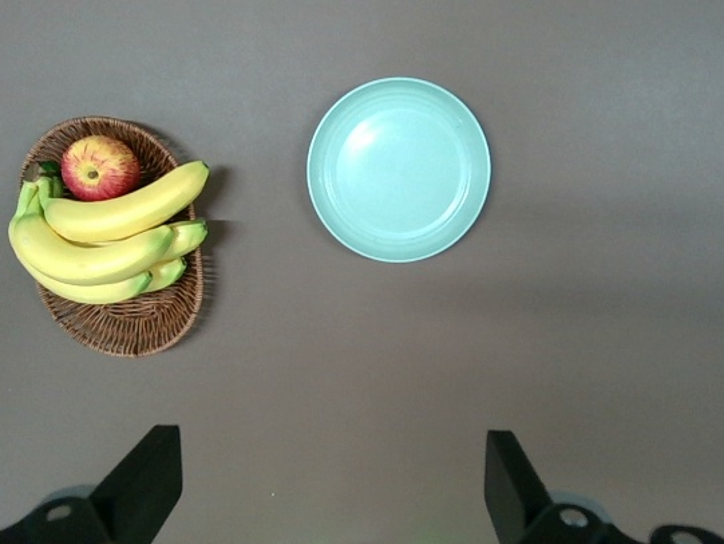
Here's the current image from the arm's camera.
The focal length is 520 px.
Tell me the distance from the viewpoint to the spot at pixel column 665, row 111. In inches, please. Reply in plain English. The distance between the lens and the spot at pixel column 665, row 111 is 21.7 inches.
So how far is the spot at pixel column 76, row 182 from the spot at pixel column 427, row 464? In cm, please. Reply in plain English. Between the spot at pixel column 76, row 182 and the spot at pixel column 427, row 464, the distance is 52.8 centimeters.
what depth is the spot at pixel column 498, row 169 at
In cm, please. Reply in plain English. Looking through the camera, the spot at pixel column 498, row 169 is about 57.6 centimeters away.
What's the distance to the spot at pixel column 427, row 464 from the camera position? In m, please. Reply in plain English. From the viewpoint of this photo, the spot at pixel column 427, row 464 is 0.670 meters away.
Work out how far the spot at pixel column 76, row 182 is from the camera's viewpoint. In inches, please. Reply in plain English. The distance between the lens and the spot at pixel column 76, row 182 is 21.1 inches.
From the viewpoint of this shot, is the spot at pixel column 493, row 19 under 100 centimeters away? yes
